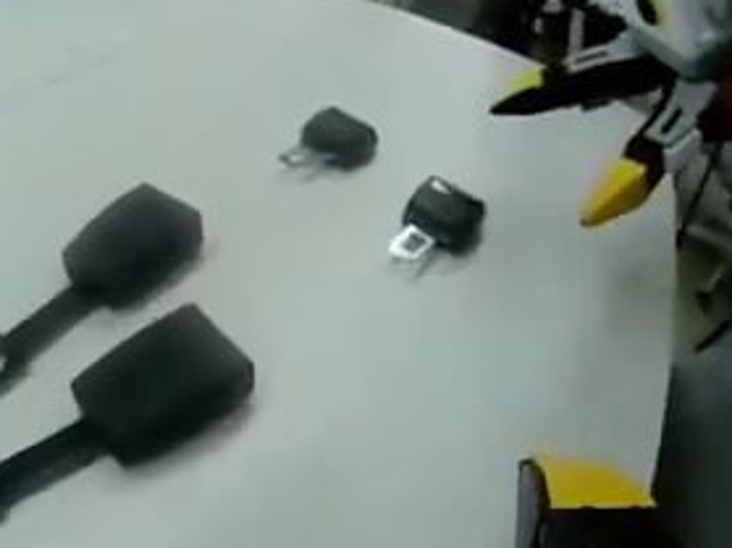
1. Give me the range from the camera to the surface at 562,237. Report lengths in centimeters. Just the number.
42.1
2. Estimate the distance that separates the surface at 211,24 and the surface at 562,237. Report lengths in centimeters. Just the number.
46.6
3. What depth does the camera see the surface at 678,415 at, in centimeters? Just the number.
32.7
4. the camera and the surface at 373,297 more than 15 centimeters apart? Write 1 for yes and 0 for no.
1
